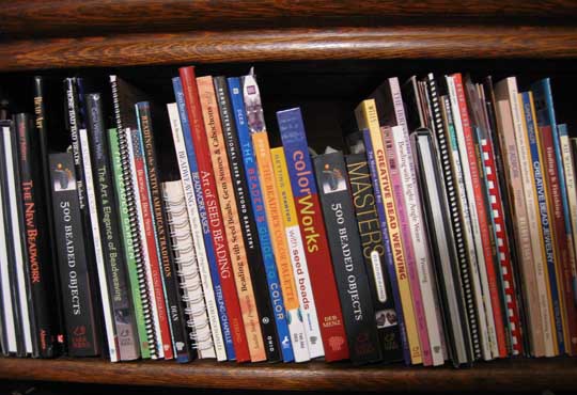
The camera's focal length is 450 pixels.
What's your best estimate of how long the hardcover book @ x=313, y=234 is?
[a] 24 cm
[b] 11 cm
Answer:
[a] 24 cm
What length does the black book spine @ x=248, y=222 have?
[a] 45 cm
[b] 28 cm
Answer:
[b] 28 cm
I need the length of the spiral bound book @ x=188, y=268.
[a] 17 cm
[b] 8 cm
[c] 4 cm
[d] 2 cm
Answer:
[a] 17 cm
Please estimate the real-world length of the white book spine @ x=477, y=234, taking its longest visible dimension.
[a] 27 cm
[b] 40 cm
Answer:
[a] 27 cm
